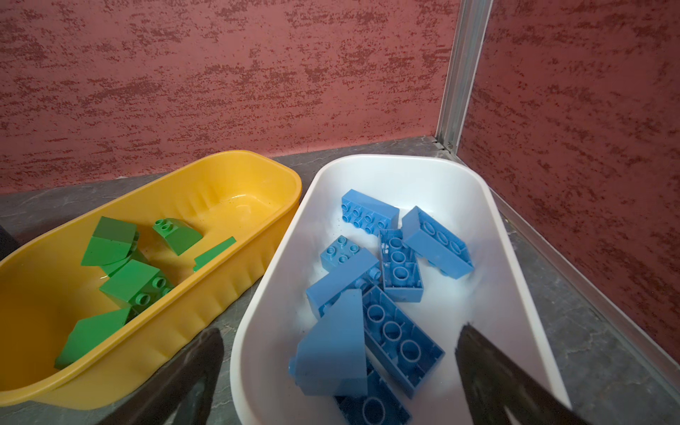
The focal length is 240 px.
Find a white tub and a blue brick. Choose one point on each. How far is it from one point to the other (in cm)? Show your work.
White tub: at (487, 298), depth ≈ 17.7 cm
Blue brick: at (402, 347), depth ≈ 16.1 cm
Offset in the image plane ≈ 7.2 cm
Depth offset = 17.7 - 16.1 = 1.6 cm
Total distance = sqrt(offset in the image plane^2 + depth offset^2) = sqrt(7.2^2 + 1.6^2) = 7.4 cm
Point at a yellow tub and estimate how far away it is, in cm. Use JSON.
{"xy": [232, 193], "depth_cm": 33.3}
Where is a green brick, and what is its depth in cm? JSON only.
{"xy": [178, 233], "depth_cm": 26.5}
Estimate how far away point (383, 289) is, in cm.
20.2
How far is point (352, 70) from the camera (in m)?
0.398
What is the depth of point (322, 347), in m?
0.134
